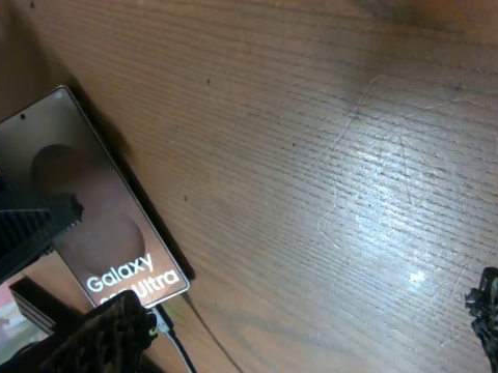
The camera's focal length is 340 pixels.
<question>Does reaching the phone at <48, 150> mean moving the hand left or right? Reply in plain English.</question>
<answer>For alignment with the phone, the direction of travel is left.</answer>
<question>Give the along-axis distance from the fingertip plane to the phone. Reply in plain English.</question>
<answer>In the pointing direction, the distance still to close between the jaws and the phone is 14.4 centimetres.</answer>
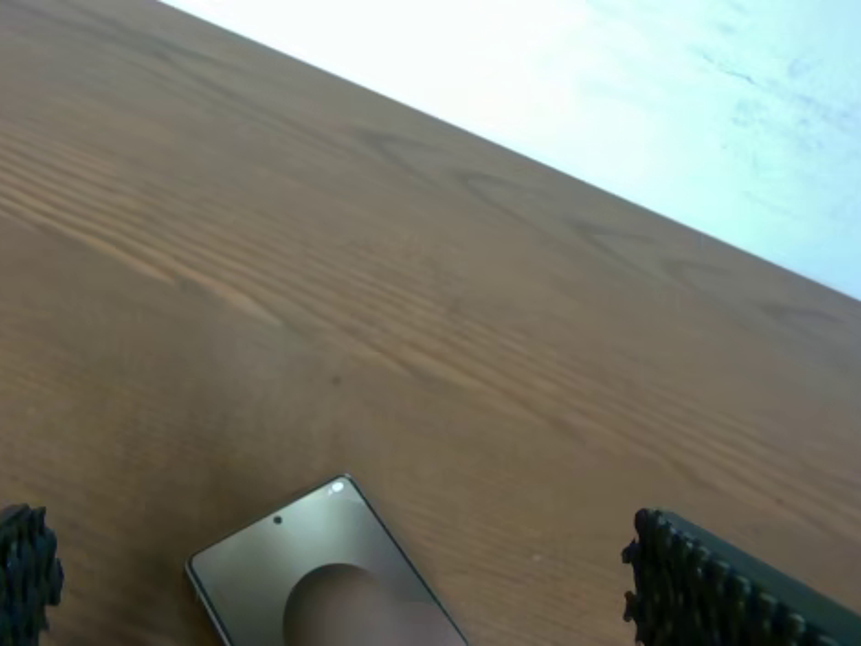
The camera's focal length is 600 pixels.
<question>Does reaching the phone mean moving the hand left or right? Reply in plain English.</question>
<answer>For alignment with the phone, the direction of travel is left.</answer>
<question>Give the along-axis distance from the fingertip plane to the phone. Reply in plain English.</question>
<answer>In the pointing direction, the distance still to close between the jaws and the phone is 8.7 centimetres.</answer>
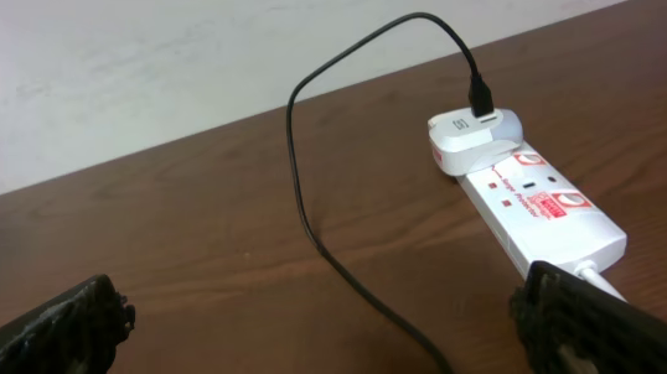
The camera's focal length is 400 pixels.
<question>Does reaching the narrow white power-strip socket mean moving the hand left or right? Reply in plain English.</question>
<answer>For alignment with the narrow white power-strip socket, the direction of travel is right.</answer>
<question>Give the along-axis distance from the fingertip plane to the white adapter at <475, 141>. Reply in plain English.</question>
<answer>In the pointing direction, the distance still to close between the jaws and the white adapter at <475, 141> is 22.3 centimetres.</answer>
